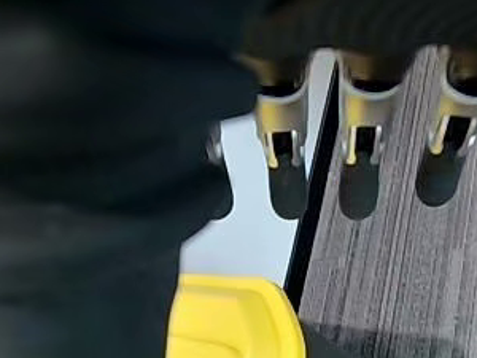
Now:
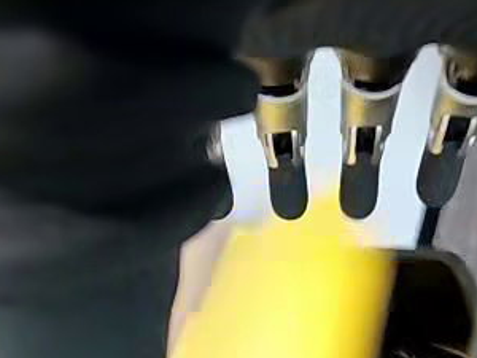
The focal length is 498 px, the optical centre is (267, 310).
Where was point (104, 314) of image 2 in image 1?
on the gripper
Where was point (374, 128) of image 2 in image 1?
on the gripper
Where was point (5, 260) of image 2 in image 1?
on the gripper
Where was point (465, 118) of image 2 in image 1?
on the gripper
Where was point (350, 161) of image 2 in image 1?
on the gripper
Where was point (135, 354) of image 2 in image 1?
on the gripper
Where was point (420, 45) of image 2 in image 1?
on the gripper
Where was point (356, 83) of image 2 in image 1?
on the gripper
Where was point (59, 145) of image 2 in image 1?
on the gripper
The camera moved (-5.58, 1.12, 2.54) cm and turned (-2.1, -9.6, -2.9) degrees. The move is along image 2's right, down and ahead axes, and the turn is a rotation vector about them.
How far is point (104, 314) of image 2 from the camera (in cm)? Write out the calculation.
Same point in image 1: it moves with the camera, so can't triangulate
Depth: about 5.7 cm
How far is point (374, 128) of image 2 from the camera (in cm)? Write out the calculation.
Same point in image 1: it moves with the camera, so can't triangulate
Depth: about 15.6 cm
